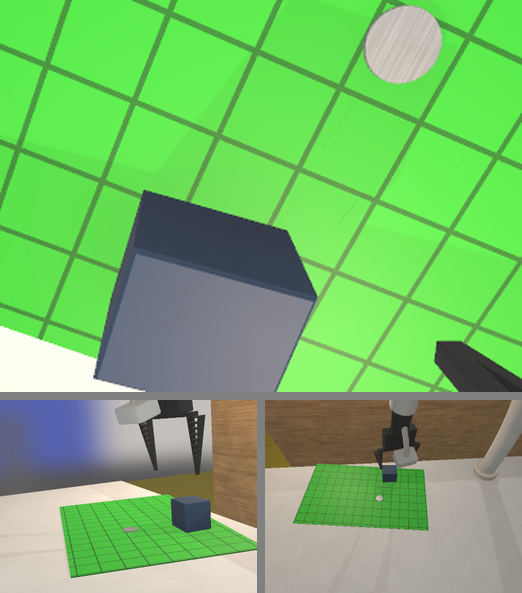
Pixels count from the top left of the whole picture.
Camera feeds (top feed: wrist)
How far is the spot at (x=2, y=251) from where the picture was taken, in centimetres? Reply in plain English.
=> From the lens, the spot at (x=2, y=251) is about 18.4 cm away.
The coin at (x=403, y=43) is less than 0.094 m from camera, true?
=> Nope.
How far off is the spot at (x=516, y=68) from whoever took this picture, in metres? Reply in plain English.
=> Relative to the camera, the spot at (x=516, y=68) sits at a depth of 0.187 m.
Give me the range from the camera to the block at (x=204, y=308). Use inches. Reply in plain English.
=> The block at (x=204, y=308) is at a depth of 5.9 in.
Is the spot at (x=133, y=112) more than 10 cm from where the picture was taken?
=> Yep.
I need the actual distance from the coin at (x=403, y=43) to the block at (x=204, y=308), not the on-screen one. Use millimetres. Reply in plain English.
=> The distance of the coin at (x=403, y=43) from the block at (x=204, y=308) is about 102 mm.
